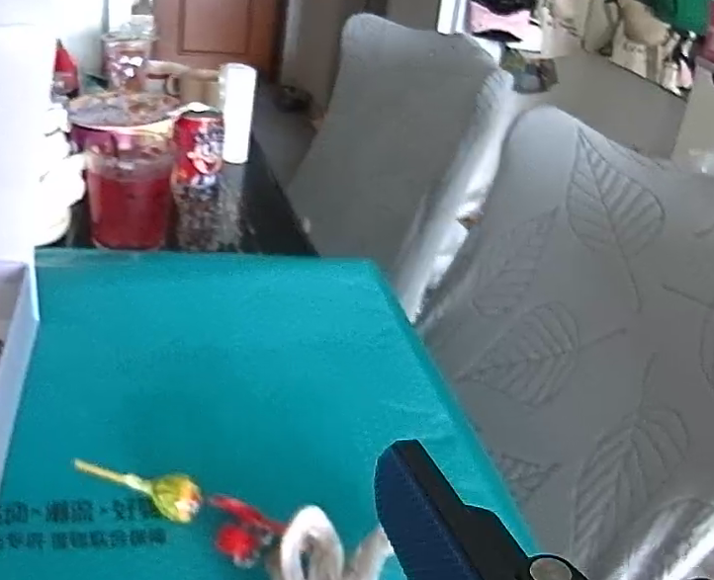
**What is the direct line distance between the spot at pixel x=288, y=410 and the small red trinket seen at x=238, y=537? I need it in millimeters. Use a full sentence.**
The direct distance between the spot at pixel x=288, y=410 and the small red trinket seen at x=238, y=537 works out to 124 millimeters.

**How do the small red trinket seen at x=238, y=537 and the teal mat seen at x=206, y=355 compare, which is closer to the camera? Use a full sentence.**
Of the small red trinket seen at x=238, y=537 and the teal mat seen at x=206, y=355, the camera is closer to the small red trinket.

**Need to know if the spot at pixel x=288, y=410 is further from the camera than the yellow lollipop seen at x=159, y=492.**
yep

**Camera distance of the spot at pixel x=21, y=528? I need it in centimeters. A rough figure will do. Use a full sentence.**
From the lens, the spot at pixel x=21, y=528 is about 29 centimeters away.

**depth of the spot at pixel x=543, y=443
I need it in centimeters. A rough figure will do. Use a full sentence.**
The estimated depth of the spot at pixel x=543, y=443 from the camera is 53 centimeters.

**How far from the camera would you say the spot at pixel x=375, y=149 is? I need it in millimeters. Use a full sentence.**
The spot at pixel x=375, y=149 is at a depth of 956 millimeters.

